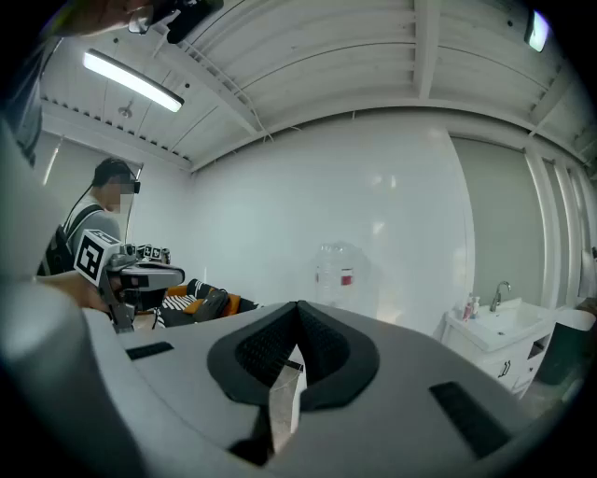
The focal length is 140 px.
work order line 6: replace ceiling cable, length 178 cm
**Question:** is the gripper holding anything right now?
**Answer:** it doesn't look like it's gripping anything, as there's an open gap between the black jaws.

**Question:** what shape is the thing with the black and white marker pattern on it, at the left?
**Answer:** a cube

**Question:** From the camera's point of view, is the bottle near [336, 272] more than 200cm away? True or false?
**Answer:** False.

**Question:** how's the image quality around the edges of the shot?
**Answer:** the corners go dark and the view is bent by a fisheye lens.

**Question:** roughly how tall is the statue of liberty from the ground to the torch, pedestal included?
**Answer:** it's about 93 metres tall, or around 305 feet.

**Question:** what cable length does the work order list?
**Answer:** 178 cm

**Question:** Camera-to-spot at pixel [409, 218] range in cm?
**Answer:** 98

